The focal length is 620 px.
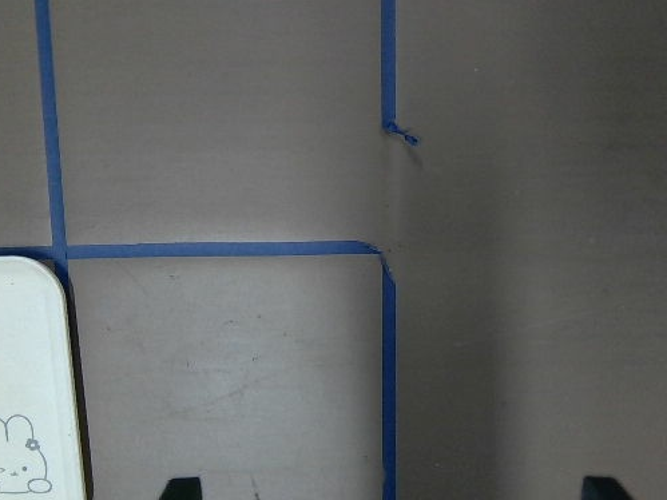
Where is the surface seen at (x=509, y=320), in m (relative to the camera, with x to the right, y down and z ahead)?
(0.131, 0.052, 0.457)

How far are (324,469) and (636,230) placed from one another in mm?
294

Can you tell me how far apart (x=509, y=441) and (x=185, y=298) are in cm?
26.8

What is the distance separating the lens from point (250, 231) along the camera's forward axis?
45.4cm

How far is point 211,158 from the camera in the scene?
0.448 meters

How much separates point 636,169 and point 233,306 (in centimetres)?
31.0

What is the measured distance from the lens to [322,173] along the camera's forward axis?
448mm

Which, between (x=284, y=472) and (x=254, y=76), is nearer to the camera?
(x=254, y=76)

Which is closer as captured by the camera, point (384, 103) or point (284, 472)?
point (384, 103)

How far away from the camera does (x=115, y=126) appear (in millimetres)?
447

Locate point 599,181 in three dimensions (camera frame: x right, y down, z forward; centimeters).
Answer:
(19.2, -5.0, 44.4)

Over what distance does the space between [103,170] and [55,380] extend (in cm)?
16.1

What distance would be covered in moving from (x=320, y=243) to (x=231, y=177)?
0.079 m

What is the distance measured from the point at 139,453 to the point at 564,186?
1.232 feet

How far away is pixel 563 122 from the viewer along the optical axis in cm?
44.0

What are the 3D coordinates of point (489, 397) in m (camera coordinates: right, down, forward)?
(0.118, 0.112, 0.464)

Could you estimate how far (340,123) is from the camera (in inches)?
17.45

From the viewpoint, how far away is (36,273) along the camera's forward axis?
1.501 feet

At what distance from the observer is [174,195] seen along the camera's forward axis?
452mm

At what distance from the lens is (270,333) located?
46.2cm
